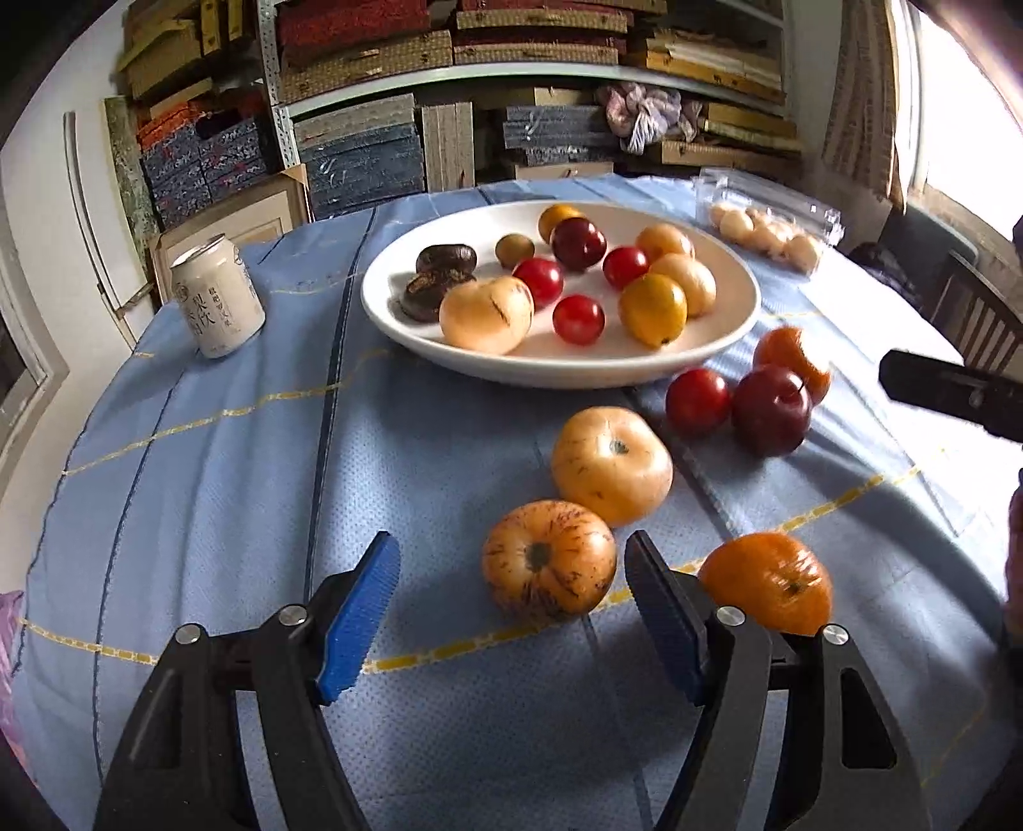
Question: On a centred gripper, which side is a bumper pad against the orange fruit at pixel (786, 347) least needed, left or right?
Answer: left

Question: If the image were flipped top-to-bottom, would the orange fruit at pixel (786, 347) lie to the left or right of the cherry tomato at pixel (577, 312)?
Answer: right

